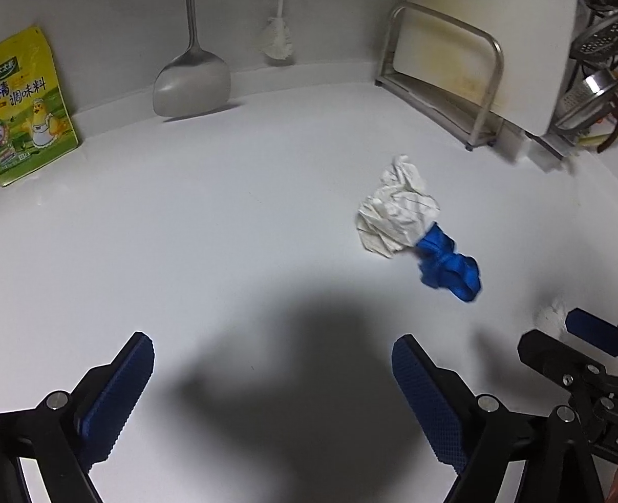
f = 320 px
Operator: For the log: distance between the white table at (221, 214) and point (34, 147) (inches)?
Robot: 10.5 in.
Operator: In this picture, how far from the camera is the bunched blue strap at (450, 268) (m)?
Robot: 0.208 m.
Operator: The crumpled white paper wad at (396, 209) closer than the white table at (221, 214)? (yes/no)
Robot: Yes.
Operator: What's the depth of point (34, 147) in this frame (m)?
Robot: 0.250 m.
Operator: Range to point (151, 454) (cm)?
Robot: 13.4 cm.
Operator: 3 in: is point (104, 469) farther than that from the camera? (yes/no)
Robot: Yes.
